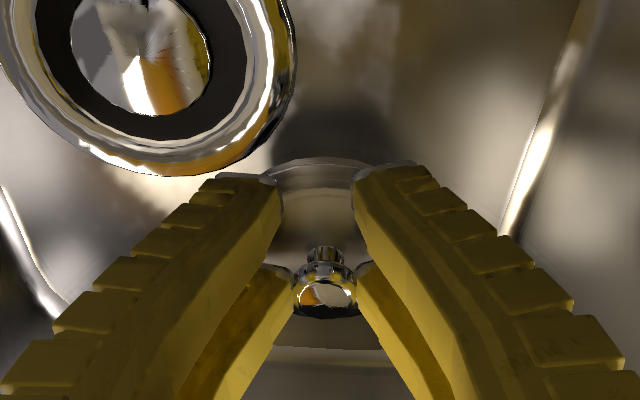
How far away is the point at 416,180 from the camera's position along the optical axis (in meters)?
0.126

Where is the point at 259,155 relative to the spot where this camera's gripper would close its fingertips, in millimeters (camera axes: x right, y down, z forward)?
(-21, -28, 27)

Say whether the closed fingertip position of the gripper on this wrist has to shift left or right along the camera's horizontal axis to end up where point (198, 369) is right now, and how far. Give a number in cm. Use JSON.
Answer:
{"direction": "left", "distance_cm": 2.8}

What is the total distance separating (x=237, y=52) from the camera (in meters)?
0.150

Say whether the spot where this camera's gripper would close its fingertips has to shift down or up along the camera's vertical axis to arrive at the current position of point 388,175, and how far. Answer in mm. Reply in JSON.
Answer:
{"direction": "up", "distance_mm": 19}

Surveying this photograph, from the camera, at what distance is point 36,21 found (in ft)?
0.482

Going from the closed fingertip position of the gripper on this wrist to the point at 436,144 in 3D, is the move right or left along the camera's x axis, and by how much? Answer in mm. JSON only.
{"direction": "right", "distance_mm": 38}

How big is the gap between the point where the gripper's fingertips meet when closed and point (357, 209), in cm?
2.1

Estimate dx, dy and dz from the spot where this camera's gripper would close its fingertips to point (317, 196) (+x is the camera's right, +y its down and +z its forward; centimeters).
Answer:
(-0.1, -1.3, 0.3)

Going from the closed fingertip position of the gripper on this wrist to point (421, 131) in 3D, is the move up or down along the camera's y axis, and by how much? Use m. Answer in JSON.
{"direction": "up", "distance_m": 0.035}

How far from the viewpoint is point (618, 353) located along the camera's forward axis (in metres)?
0.074

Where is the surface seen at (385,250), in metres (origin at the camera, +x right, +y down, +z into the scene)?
(0.014, 0.011, 0.112)

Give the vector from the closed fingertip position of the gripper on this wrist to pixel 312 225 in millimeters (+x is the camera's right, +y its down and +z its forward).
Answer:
(-3, -5, 9)

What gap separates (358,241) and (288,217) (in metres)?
0.023

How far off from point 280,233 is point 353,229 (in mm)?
23

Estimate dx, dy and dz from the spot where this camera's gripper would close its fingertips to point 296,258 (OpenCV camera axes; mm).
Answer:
(-8, 6, 17)

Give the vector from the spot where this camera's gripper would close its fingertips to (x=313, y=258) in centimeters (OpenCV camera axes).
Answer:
(-0.2, 0.6, 1.2)

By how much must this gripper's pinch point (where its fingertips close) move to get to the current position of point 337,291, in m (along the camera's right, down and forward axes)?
(0.005, 0.014, -0.001)

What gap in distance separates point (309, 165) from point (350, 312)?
0.063 meters

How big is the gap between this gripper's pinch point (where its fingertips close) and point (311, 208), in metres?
0.012
